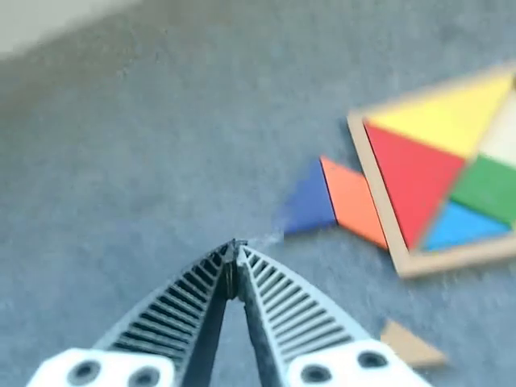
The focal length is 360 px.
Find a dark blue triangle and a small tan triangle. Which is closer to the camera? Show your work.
Dark blue triangle: at (309, 209), depth ≈ 24.4 cm
Small tan triangle: at (418, 354), depth ≈ 19.1 cm
Depths: 19.1 < 24.4
Closer to the camera: small tan triangle
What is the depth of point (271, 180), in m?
0.268
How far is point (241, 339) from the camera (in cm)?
22.9
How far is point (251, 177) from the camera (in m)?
0.274
